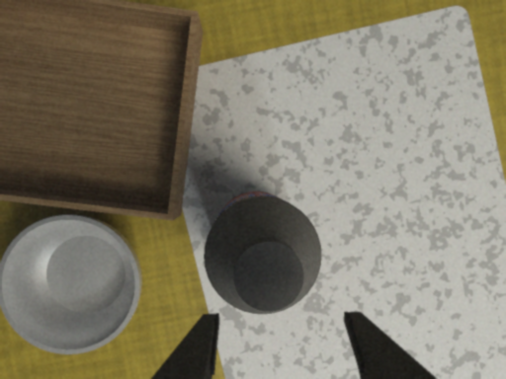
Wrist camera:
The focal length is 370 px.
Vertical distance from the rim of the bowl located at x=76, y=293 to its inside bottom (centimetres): 2.8 centimeters
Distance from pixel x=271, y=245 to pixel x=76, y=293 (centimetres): 19.9 centimeters
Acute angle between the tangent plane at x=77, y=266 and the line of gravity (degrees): 90 degrees
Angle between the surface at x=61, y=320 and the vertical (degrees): 43 degrees
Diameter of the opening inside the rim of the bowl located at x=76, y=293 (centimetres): 9.0 centimeters
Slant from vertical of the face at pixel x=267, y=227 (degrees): 35 degrees
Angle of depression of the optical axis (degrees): 87 degrees
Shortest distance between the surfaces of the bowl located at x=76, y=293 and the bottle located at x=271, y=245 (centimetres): 5.4 centimeters
